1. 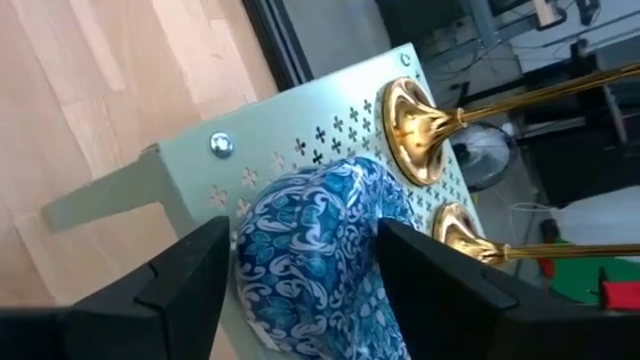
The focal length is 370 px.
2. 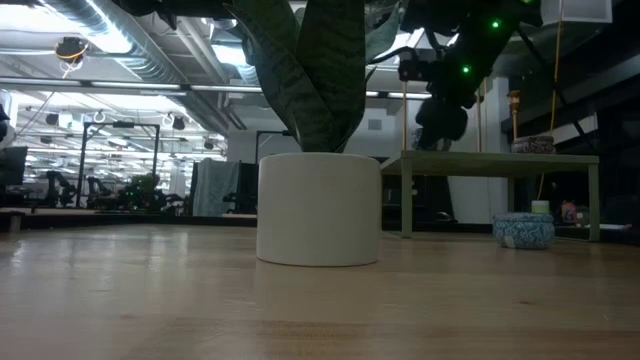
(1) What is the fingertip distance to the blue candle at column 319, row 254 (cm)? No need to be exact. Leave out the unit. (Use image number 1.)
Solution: 2
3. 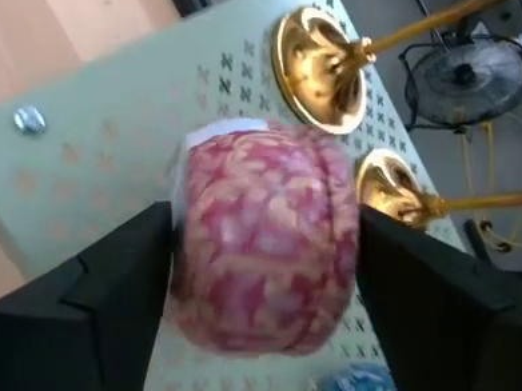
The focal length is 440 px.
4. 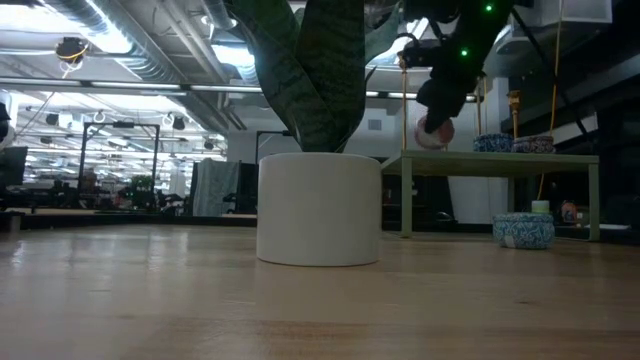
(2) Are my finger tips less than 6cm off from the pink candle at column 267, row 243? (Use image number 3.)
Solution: yes
